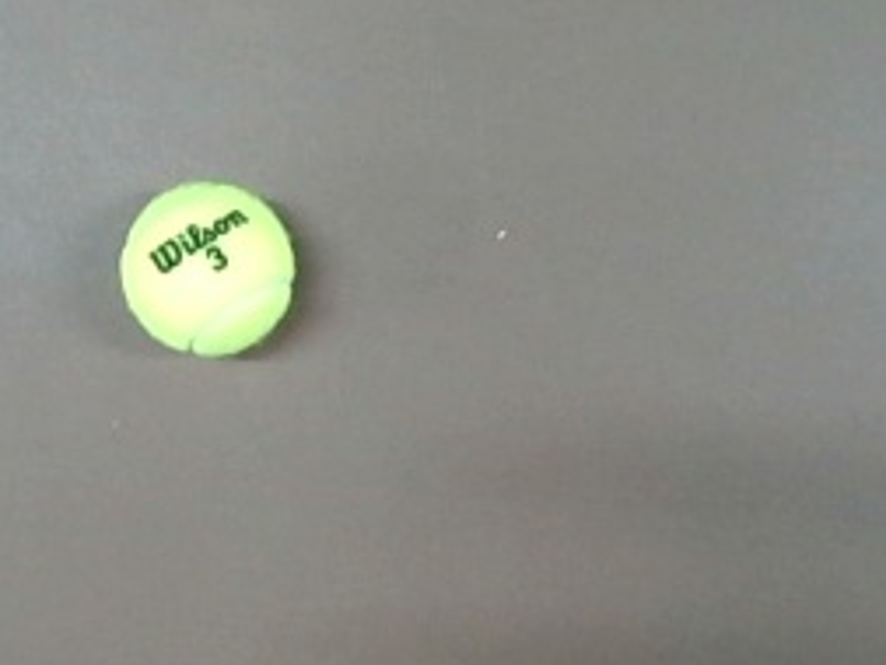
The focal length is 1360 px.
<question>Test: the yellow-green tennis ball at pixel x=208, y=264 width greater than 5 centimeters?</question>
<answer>yes</answer>
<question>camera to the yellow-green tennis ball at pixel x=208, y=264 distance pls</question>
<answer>about 51.7 centimeters</answer>
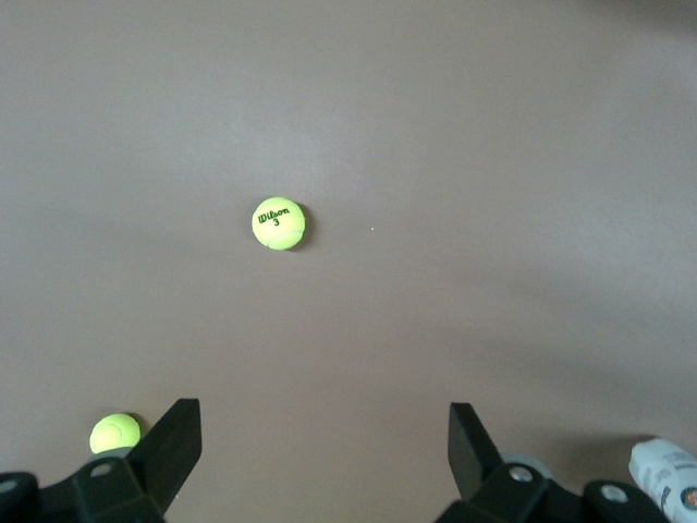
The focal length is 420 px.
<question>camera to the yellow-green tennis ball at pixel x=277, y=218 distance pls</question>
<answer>about 53.1 centimeters</answer>
